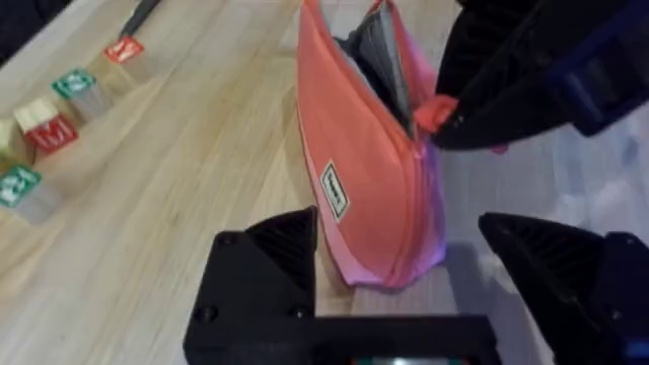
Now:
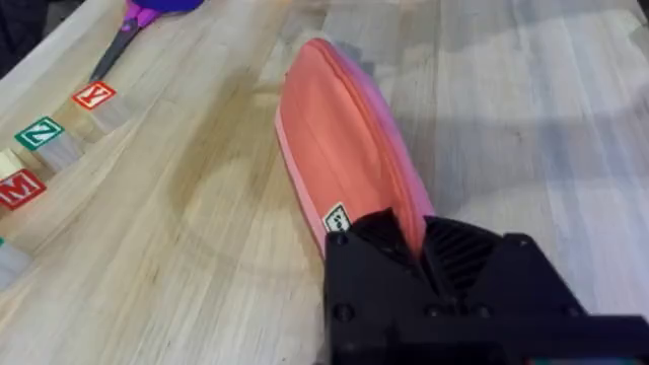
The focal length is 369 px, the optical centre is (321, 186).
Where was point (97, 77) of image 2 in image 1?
[127, 34]
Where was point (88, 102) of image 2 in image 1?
[118, 57]
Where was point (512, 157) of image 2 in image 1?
hidden
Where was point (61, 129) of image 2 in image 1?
[93, 80]
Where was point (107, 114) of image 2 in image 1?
[135, 69]
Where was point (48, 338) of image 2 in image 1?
[79, 266]
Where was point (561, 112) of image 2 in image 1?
hidden
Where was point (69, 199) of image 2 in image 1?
[99, 146]
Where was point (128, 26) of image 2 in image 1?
out of view
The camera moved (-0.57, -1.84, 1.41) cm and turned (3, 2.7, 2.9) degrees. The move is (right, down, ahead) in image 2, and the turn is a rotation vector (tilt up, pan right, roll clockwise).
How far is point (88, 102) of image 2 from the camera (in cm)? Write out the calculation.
Same point in image 1: (118, 57)
Lens distortion: small
Corrected for the turn = (118, 57) rotated by (-3, -2.7, -2.9) degrees = (92, 86)
Shift in y = 86 − 102 = -16 px
Pixels from centre = 86 − 186 = -100 px
Depth = (focal length × move down − pixels from centre × move ahead) ÷ shift = (369 × (-1.84) − (-100) × 1.41) ÷ (-16) = (-678.96 − (-141)) ÷ (-16) = -537.96 ÷ (-16) = 33.6 cm
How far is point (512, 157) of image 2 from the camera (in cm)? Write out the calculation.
Same point in image 1: hidden, so can't triangulate
Estimated depth ≈ 32.1 cm
